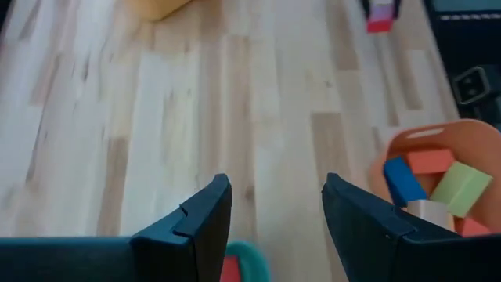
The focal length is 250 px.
Distance-wise, which is closer to the fingertips: the orange block located at [428, 161] or the red block located at [230, 259]? Answer in a sentence. Of the two candidates, the orange block located at [428, 161] and the red block located at [230, 259], the one nearest the TCP is the red block.
Tell me the sideways offset of the light green block located at [463, 184] relative to the end effector. (Unit: inches) A rough figure will do. Answer in a sentence. The horizontal offset in the image from the tool tip to the light green block located at [463, 184] is 9 in to the right.
How far ahead along the tool axis is the light green block located at [463, 184] from the TCP (inches)? A rough figure will do. Answer in a sentence. Measured along the approach axis, the fingertips are short of the light green block located at [463, 184] by 7 in.
